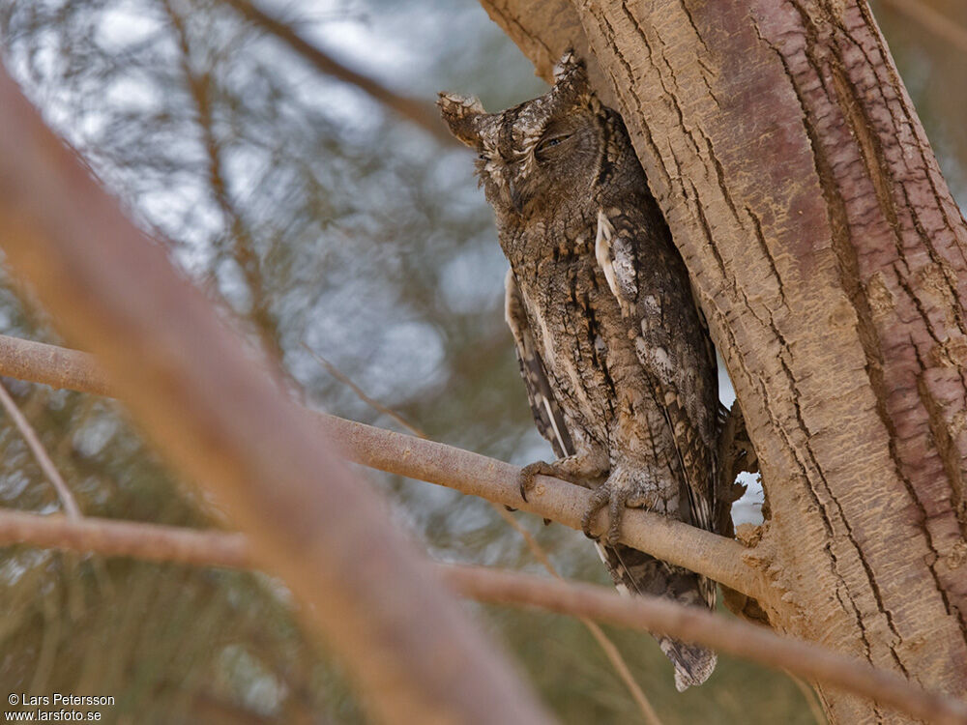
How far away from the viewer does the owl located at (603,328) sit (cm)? Its depth is about 43.8 cm.
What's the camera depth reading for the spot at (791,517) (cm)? About 34.1 cm.
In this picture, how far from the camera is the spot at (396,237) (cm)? Depth: 55.7 cm.
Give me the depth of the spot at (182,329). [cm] Its depth is about 20.0 cm.
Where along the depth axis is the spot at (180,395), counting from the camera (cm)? The depth is 20.0 cm.
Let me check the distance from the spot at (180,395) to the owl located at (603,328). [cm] About 25.2 cm.
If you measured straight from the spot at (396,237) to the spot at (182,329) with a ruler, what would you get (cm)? That's roughly 36.0 cm.
